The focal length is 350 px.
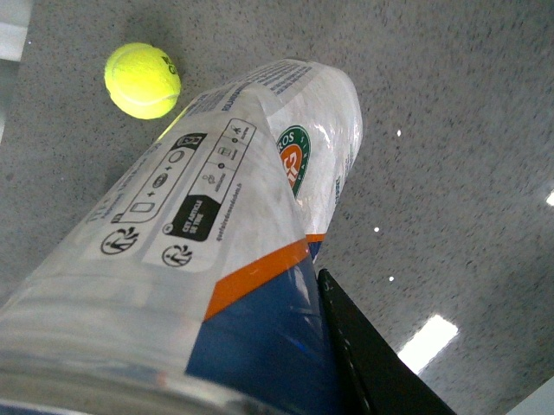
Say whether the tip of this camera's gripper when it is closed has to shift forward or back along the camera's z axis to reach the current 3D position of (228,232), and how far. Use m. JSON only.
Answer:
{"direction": "back", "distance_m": 0.027}

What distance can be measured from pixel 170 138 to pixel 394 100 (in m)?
0.262

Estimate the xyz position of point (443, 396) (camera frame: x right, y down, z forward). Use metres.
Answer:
(0.178, 0.196, 0.364)

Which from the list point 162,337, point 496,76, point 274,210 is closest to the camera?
point 162,337

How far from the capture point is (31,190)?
444 mm

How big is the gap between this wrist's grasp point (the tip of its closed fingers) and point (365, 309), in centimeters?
28.7

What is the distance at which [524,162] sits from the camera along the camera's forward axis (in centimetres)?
29.7

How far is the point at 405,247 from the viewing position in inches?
13.32

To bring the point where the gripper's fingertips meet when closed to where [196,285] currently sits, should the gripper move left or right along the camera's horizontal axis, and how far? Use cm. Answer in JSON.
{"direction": "left", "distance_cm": 2.4}

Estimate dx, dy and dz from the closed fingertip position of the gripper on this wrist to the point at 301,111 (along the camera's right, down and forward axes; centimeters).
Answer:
(0.2, -6.4, 4.5)

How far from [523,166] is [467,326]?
0.162 m

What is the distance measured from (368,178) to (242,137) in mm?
250

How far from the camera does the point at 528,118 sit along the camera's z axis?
0.289 metres

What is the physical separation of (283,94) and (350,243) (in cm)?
23.4

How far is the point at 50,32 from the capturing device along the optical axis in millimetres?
384

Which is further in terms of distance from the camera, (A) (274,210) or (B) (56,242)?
(B) (56,242)

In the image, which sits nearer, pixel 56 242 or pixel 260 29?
pixel 260 29

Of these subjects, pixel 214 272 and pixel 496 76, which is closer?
pixel 214 272

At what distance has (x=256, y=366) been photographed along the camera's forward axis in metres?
0.061

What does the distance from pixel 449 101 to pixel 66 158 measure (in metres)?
0.427

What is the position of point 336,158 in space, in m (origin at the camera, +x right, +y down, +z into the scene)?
(0.029, -0.027, 0.170)

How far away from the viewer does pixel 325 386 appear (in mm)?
65

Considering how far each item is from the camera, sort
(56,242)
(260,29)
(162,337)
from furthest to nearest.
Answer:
(56,242)
(260,29)
(162,337)

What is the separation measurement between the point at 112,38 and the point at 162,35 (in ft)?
0.199

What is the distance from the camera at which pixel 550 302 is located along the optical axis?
317 mm

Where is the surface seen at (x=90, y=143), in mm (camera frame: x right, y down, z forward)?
(-219, -82, 404)

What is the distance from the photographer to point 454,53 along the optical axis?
291mm
